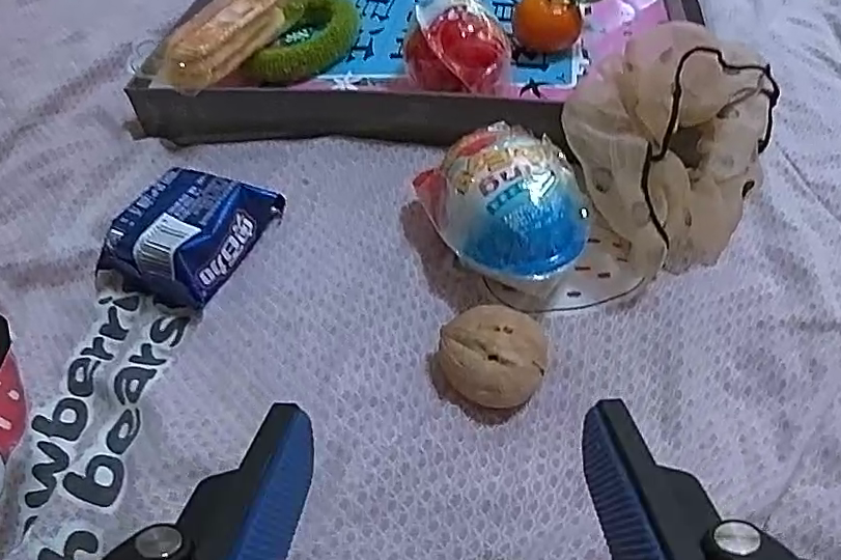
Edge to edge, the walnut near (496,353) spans 3.4 centimeters.
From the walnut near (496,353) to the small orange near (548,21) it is 20.7 centimeters.
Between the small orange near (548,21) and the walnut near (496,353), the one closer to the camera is the walnut.
